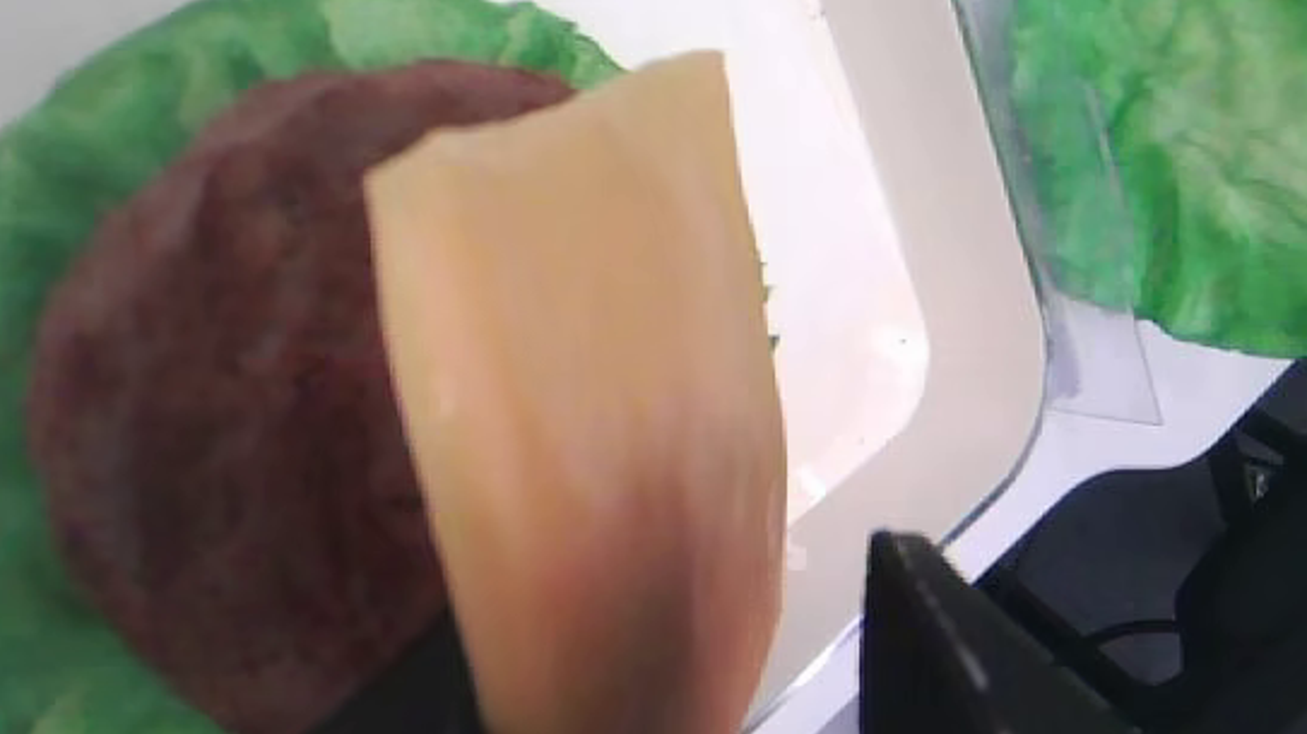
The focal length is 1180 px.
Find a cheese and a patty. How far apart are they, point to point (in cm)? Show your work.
Cheese: pixel (569, 576), depth ≈ 8.8 cm
Patty: pixel (220, 453), depth ≈ 12.6 cm
Difference across the image ≈ 4.2 cm
Depth difference = 12.6 - 8.8 = 3.8 cm
Distance = √(difference across the image² + depth difference²) = √(4.2² + 3.8²) = 5.7 cm
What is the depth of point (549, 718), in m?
0.088
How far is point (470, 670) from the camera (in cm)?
8.7
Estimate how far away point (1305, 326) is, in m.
0.259
